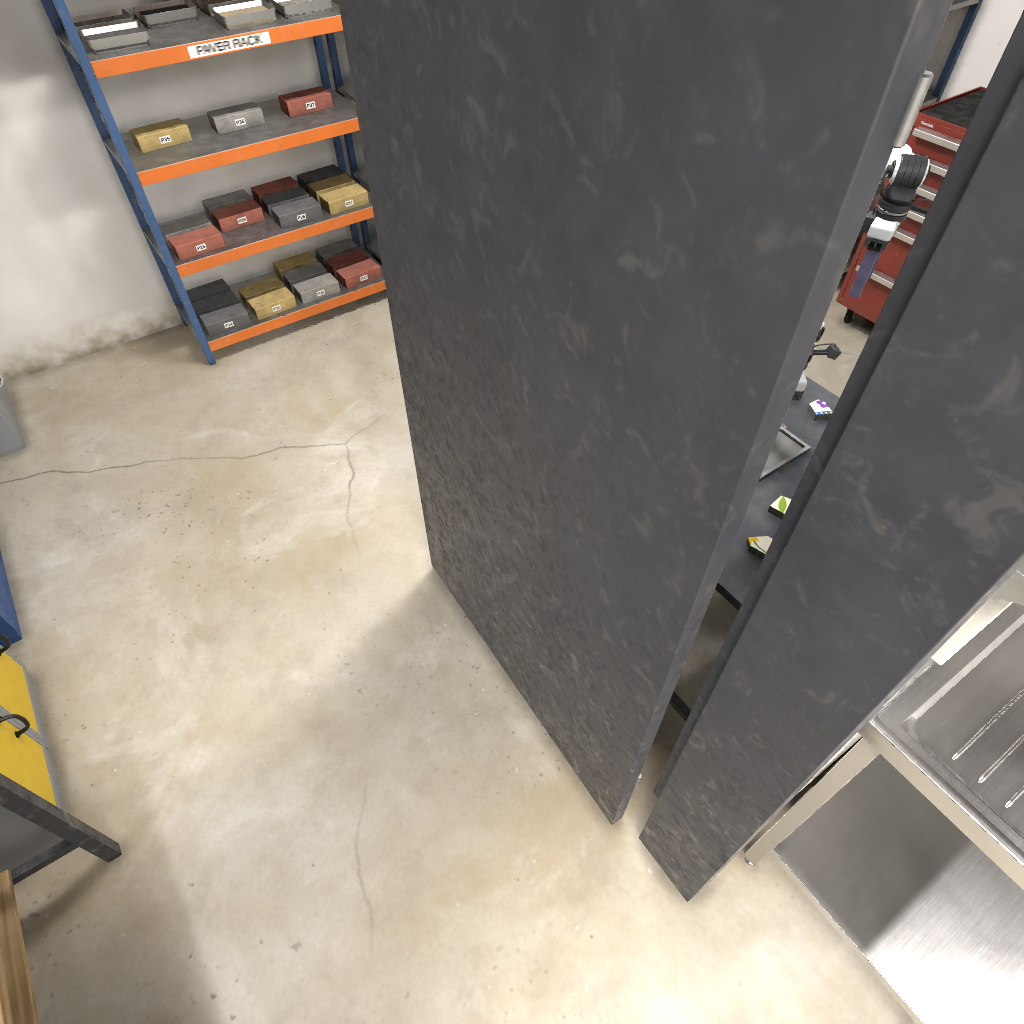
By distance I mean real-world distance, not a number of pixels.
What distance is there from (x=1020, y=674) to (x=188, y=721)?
2.111 metres

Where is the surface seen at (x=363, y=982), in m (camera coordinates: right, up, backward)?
(-0.361, -1.144, -1.641)

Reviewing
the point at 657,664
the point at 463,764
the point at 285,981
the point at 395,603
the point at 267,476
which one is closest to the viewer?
the point at 657,664

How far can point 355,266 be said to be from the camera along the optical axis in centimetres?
341.2

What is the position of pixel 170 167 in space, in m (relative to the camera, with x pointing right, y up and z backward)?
(-1.302, 1.314, -2.575)

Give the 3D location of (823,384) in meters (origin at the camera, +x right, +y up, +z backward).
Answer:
(1.420, 0.581, -3.078)

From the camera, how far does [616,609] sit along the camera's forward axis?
1.232 m

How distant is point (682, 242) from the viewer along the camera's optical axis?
0.706m

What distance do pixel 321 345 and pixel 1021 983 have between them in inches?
129.51

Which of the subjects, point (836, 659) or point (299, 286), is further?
point (299, 286)

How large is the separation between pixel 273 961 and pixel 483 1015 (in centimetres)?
53.3

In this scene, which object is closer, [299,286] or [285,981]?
[285,981]

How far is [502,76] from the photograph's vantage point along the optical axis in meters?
0.850

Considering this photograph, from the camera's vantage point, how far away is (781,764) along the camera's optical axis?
1069 mm

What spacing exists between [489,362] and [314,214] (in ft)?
7.398

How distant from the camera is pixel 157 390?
3.075 meters

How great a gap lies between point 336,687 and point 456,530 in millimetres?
670

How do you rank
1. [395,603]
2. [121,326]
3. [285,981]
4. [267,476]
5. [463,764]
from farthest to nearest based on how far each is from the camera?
[121,326]
[267,476]
[395,603]
[463,764]
[285,981]

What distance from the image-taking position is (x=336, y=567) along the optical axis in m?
2.436

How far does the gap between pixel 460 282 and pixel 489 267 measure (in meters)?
0.132

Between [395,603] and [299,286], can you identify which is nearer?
[395,603]

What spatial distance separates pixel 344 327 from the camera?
338.1 centimetres

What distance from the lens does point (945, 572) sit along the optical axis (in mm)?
662
